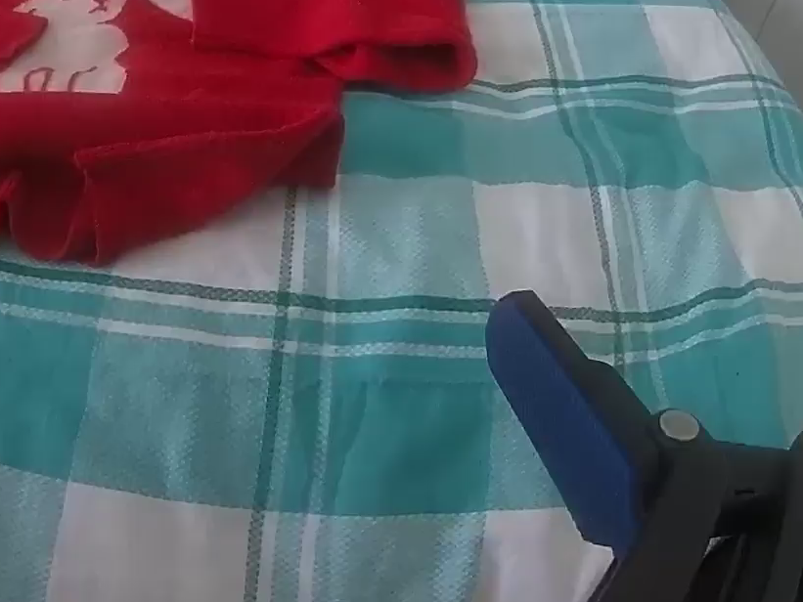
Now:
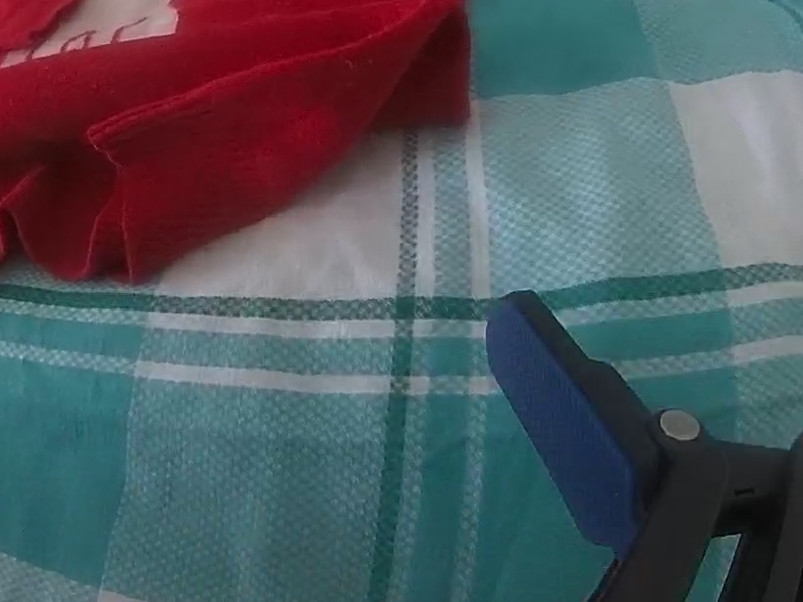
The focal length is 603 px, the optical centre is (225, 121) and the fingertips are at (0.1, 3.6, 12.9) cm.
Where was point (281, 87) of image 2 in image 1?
[215, 149]
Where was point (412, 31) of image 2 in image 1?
[309, 128]
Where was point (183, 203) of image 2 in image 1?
[137, 215]
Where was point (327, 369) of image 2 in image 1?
[232, 332]
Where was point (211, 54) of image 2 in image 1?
[166, 115]
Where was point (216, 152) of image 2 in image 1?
[165, 184]
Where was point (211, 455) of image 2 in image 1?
[152, 385]
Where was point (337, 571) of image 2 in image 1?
[236, 465]
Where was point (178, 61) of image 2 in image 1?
[141, 116]
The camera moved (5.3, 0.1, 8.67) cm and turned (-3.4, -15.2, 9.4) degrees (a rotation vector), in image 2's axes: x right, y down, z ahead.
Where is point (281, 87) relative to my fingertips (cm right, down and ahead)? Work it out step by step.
Match in image 1: (215, 149)
Lens distortion: small
With the camera's turn undone = (215, 149) rotated by (3.4, 15.2, -9.4) degrees = (379, 101)
Shift in x = 379 - 281 = 98 px
Pixels from centre = 379 - 225 = 154 px
Depth = (focal length · move right - pixels from centre · move ahead) / shift = (603 · 5.3 - 154 · 8.67) / 98 = (3195.9 - 1335.18) / 98 = 1860.72 / 98 = 19.0 cm
Right of the camera = (x - centre x) · depth / focal length = (281 - 225) · 19.0 / 603 = 1.8 cm
Down from the camera = (y - centre y) · depth / focal length = (87 - 121) · 19.0 / 603 = -1.1 cm
From the fingertips = (right, down, depth) - fingertips = (1.8, -1.1, 19.0) - (0.1, 3.6, 12.9) = (1.7, -4.7, 6.1) cm
Between the fingers? no
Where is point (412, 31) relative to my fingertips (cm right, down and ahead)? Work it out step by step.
Match in image 1: (309, 128)
Lens distortion: too large to triangulate
Depth ≈ 17.3 cm
Right of the camera ≈ 5.6 cm
Down from the camera ≈ -2.7 cm
From the fingertips = (right, down, depth) - fingertips = (5.6, -2.7, 17.3) - (0.1, 3.6, 12.9) = (5.5, -6.3, 4.4) cm
Between the fingers? no
